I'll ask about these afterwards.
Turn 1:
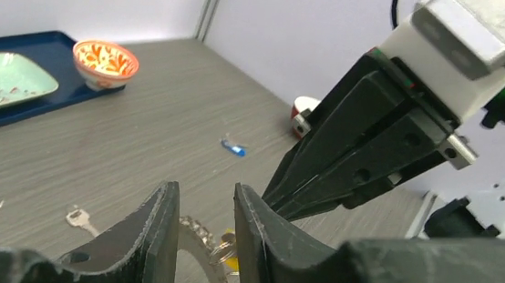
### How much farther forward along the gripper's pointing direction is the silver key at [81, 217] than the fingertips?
5.0 inches ahead.

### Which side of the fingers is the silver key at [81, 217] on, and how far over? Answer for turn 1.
Approximately 6.1 inches to the left.

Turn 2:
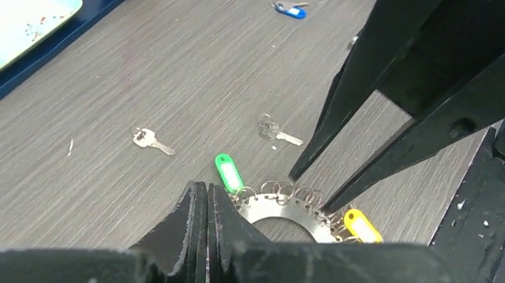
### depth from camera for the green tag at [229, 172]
Close to 15.4 inches.

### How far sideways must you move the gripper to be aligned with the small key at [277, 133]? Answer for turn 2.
Estimate: 3.2 inches to the right.

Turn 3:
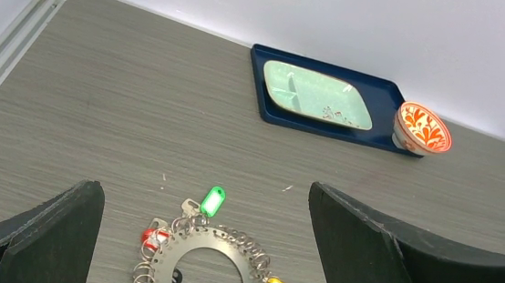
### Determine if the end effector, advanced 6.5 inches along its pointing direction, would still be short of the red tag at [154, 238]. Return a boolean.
False

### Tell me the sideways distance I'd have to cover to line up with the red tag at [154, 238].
Probably 2.5 inches to the left.

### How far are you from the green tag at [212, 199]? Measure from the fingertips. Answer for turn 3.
My estimate: 12.7 inches.

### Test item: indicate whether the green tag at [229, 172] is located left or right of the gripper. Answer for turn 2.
I'd say right.

